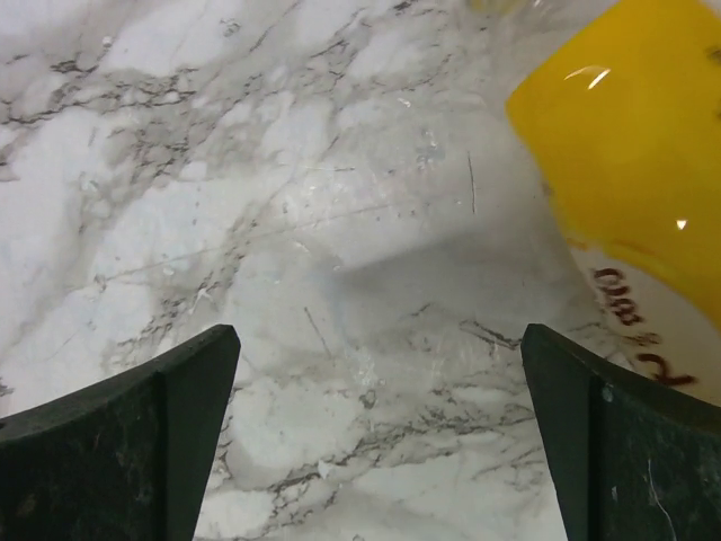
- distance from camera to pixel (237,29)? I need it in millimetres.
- 178mm
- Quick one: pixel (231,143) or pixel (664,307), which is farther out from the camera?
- pixel (231,143)
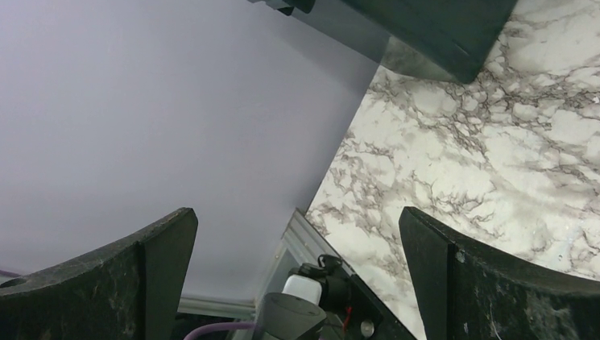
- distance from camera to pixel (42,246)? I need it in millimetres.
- 707mm
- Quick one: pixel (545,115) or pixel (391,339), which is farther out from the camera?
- pixel (391,339)
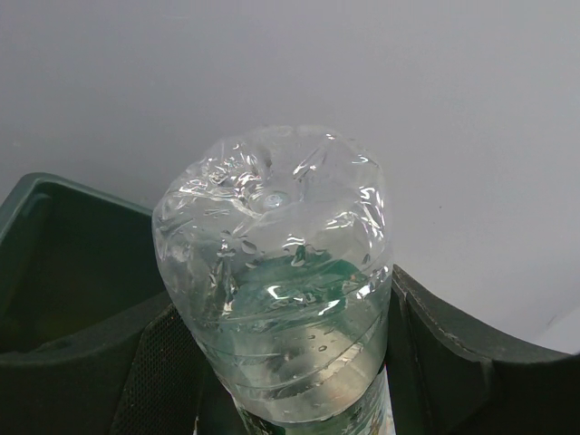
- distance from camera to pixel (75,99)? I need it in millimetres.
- 390mm
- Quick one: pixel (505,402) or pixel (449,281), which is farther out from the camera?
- pixel (449,281)
